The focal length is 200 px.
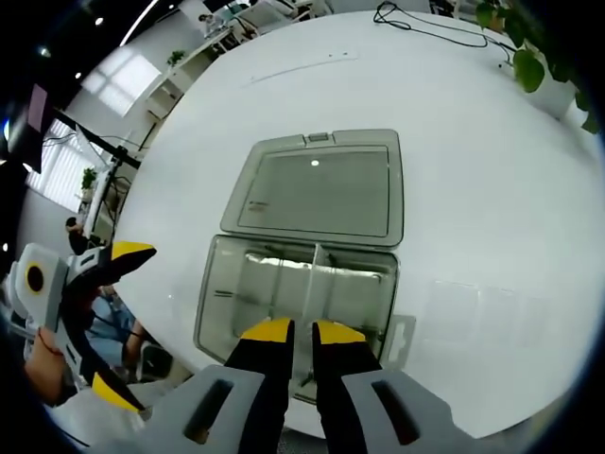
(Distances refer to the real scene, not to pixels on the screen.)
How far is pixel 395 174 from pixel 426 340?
14.2cm

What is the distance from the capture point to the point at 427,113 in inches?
7.18

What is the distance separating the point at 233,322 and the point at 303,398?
120mm

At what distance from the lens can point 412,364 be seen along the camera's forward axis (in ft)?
0.399

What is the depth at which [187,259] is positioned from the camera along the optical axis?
0.254 meters

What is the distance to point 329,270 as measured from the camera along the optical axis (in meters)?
0.169

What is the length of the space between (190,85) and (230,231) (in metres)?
3.935

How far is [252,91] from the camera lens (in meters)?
0.344

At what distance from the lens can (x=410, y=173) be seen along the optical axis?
17.3 cm

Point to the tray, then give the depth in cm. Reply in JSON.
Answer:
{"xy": [235, 284], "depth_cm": 20.3}

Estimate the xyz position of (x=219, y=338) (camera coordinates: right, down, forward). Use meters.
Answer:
(-0.087, 0.110, 0.174)

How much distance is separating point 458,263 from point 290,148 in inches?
7.98

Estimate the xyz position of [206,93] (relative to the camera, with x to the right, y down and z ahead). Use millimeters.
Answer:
(-313, -449, 478)

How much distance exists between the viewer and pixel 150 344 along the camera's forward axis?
53.6 centimetres

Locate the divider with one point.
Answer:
(312, 274)

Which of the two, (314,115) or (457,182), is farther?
(314,115)

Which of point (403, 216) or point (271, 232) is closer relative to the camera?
point (403, 216)

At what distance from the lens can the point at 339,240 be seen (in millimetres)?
147

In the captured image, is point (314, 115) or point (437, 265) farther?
point (314, 115)
